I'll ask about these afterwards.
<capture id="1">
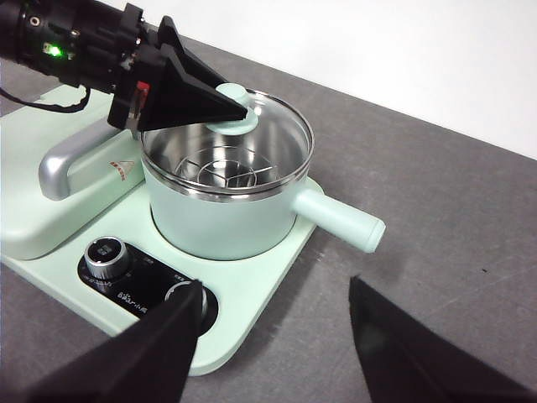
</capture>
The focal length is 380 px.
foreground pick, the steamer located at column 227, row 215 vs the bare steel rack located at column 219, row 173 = The steamer
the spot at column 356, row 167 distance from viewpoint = 56.6 cm
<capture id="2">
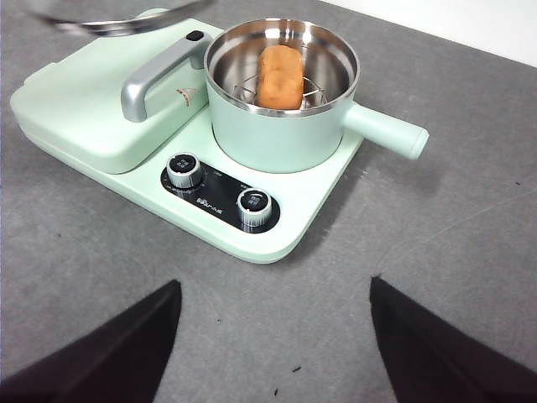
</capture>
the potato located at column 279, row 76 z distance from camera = 37.2 cm
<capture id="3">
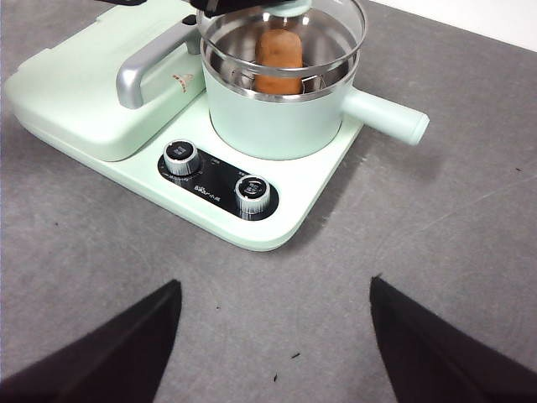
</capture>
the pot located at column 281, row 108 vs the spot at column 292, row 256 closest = The pot located at column 281, row 108
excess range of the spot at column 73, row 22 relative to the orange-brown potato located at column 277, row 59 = 25.3 cm
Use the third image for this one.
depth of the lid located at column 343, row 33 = 38.8 cm
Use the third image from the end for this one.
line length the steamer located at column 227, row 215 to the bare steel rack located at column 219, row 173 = 9.1 cm
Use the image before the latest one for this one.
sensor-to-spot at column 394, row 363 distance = 10.2 cm
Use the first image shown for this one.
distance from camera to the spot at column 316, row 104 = 68.2 cm
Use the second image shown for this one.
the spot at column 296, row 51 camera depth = 40.4 cm
